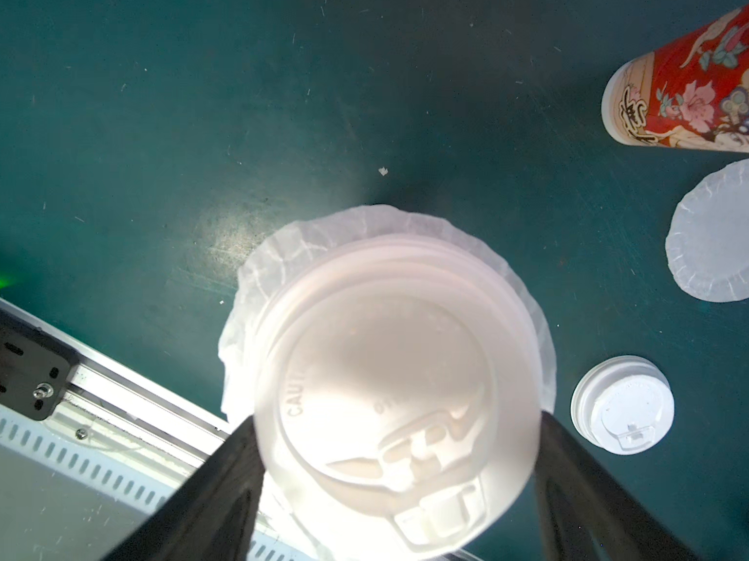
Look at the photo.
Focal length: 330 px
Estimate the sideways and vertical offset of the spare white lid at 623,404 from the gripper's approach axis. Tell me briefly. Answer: You'd move 8.5 in to the right and 6.4 in down.
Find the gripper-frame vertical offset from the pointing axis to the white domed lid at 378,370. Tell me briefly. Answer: Target offset 0.9 in up.
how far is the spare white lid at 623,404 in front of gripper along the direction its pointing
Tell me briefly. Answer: Around 6.0 in to go.
